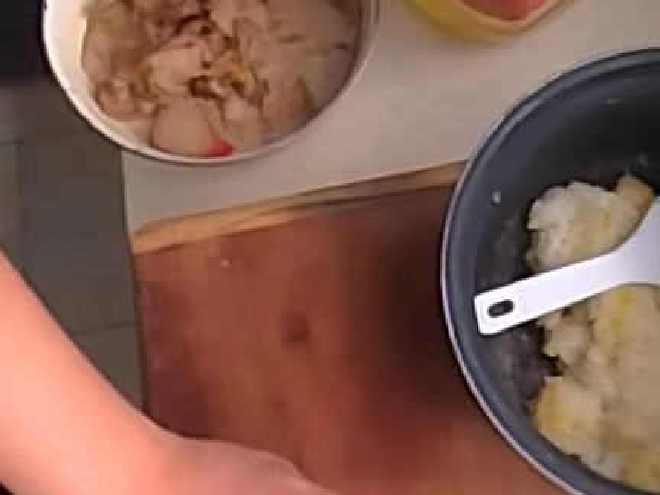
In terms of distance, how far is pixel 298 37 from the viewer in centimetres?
67.1

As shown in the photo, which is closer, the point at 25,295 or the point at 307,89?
the point at 25,295

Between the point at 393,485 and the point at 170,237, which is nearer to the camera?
the point at 393,485

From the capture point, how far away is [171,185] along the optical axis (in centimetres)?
68.9

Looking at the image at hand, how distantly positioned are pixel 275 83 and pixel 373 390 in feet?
0.66

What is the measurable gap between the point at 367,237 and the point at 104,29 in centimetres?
21.4

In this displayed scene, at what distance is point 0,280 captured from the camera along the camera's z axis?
45.3cm

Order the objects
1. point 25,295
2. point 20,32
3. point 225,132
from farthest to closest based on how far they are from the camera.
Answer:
point 20,32 → point 225,132 → point 25,295

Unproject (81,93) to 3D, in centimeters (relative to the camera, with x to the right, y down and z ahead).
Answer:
(-14.7, -9.3, 65.3)

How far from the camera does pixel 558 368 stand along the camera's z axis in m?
0.59

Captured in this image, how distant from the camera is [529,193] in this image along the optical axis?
0.59 metres

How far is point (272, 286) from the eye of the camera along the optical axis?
2.136ft

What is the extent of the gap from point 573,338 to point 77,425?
274 mm

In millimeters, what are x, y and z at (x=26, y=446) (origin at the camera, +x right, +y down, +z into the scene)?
(-123, 82, 464)

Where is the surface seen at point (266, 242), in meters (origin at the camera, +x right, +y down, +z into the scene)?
(-0.038, -0.004, 0.658)

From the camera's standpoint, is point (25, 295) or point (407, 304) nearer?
point (25, 295)

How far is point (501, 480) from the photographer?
59.4cm

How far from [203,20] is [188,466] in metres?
0.28

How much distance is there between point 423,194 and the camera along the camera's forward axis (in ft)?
2.14

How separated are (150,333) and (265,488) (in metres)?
0.17

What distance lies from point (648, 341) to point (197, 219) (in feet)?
0.94

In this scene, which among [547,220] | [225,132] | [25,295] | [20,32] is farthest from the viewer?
[20,32]

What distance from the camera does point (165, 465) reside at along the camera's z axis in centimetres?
50.1
